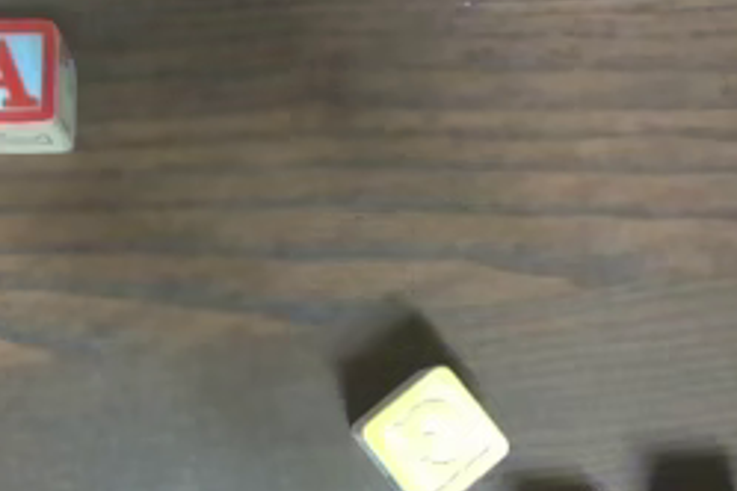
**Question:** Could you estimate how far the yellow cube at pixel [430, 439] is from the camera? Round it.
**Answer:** Approximately 26 centimetres.

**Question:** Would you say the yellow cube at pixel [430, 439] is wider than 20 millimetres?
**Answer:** yes

